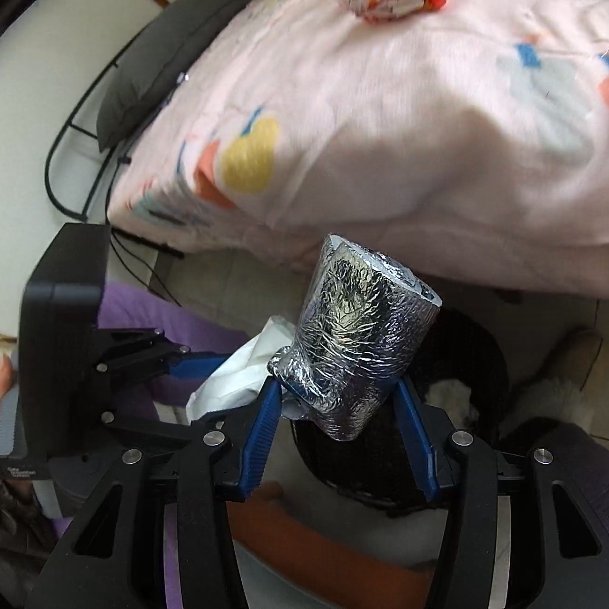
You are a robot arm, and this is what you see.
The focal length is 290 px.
The span of the foil-wrapped cup seen at (366,315) from edge to edge is 5 cm.
In camera coordinates, the foil-wrapped cup seen at (366,315) has a depth of 10 cm.
